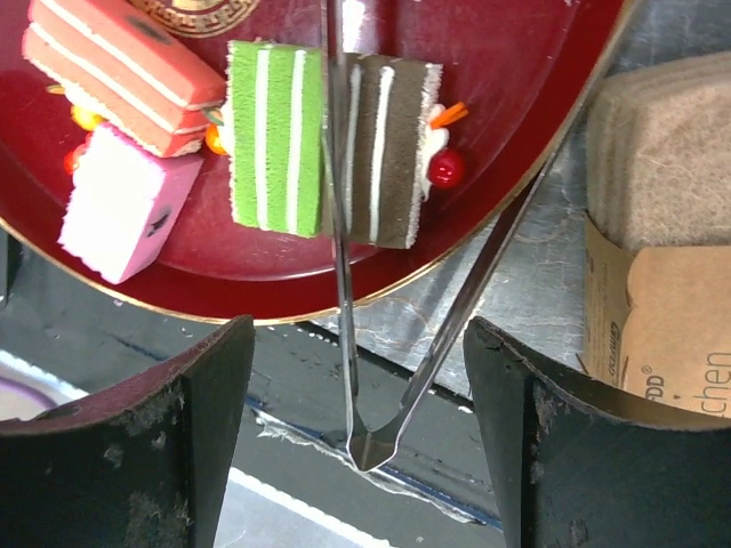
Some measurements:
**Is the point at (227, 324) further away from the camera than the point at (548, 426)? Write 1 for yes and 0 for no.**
1

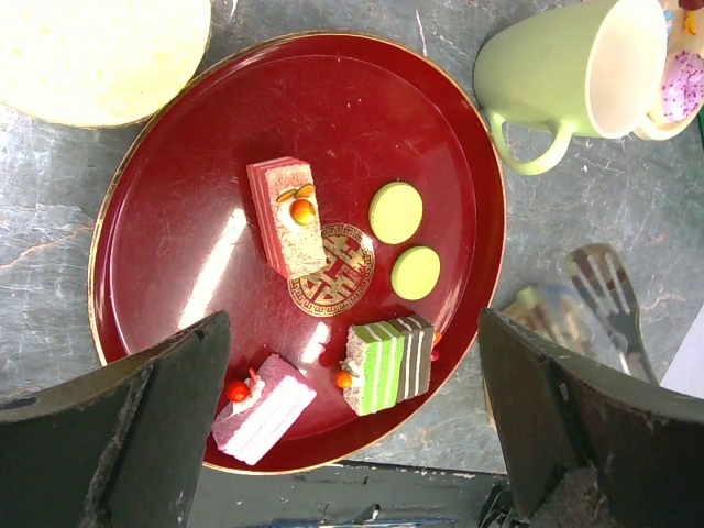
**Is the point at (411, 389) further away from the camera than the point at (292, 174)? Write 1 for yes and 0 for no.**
1

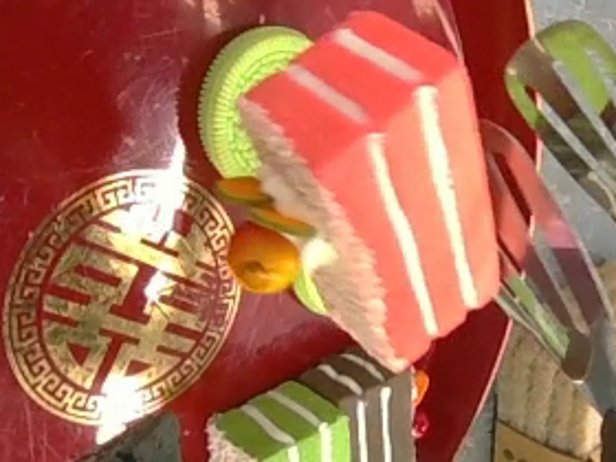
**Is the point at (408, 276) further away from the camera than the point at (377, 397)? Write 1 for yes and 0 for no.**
0

